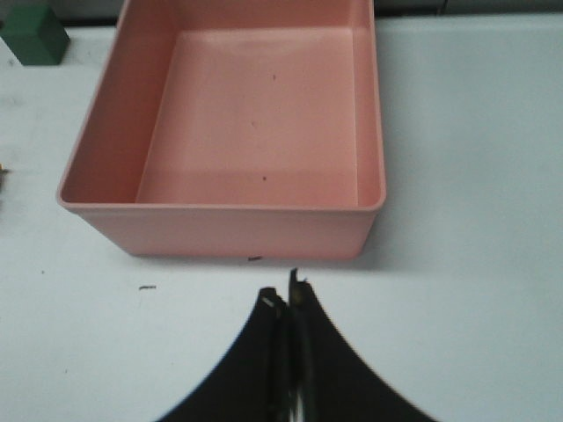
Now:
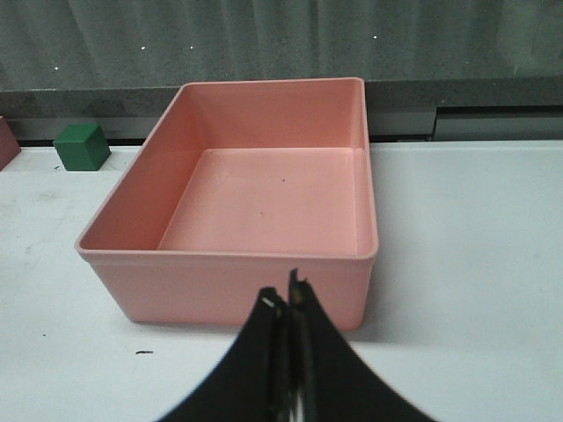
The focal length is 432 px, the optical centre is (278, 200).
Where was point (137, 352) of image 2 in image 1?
[140, 288]
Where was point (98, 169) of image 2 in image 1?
[59, 63]
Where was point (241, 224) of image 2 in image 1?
[231, 137]
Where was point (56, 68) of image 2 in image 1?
out of view
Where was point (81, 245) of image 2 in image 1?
[63, 197]
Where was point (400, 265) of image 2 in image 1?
[402, 182]
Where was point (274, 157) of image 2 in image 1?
[262, 44]
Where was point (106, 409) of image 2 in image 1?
[119, 345]
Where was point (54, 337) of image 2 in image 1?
[54, 273]
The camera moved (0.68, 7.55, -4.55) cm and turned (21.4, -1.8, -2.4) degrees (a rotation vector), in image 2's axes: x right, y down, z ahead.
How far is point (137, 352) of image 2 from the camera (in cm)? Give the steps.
Match in image 1: (140, 288)
Lens distortion: small
Without the rotation = (140, 288) rotated by (-21.4, 1.8, 2.4) degrees = (126, 470)
Disparity in y = 470 - 352 = 118 px
Pixels from centre = 470 - 200 = 270 px
Depth = (focal length · move down - pixels from centre · move ahead) / disparity = (432 · 7.55 - 270 · (-4.55)) / 118 = (3261.6 - (-1228.5)) / 118 = 4490.1 / 118 = 38.1 cm
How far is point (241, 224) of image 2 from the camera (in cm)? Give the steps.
Match in image 1: (231, 137)
Lens distortion: small
Without the rotation = (231, 137) rotated by (-21.4, 1.8, 2.4) degrees = (243, 299)
Disparity in y = 299 - 224 = 75 px
Pixels from centre = 299 - 200 = 99 px
Depth = (focal length · move down - pixels from centre · move ahead) / disparity = (432 · 7.55 - 99 · (-4.55)) / 75 = (3261.6 - (-450.45)) / 75 = 3712.05 / 75 = 49.5 cm
